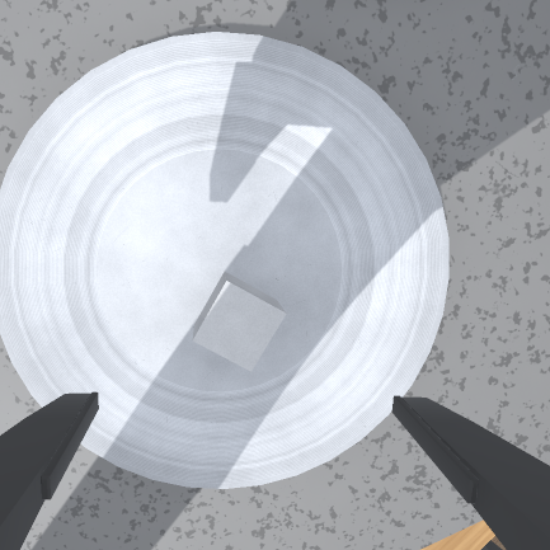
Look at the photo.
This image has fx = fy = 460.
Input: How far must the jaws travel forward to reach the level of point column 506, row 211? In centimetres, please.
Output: approx. 12 cm
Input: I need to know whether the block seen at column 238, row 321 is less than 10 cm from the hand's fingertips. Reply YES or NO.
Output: YES
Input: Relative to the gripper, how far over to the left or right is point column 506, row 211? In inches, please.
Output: right by 6 in
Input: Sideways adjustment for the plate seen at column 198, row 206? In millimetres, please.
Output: left by 16 mm
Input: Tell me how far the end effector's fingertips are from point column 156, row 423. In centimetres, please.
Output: approx. 13 cm
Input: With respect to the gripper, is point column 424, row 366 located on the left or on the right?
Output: right
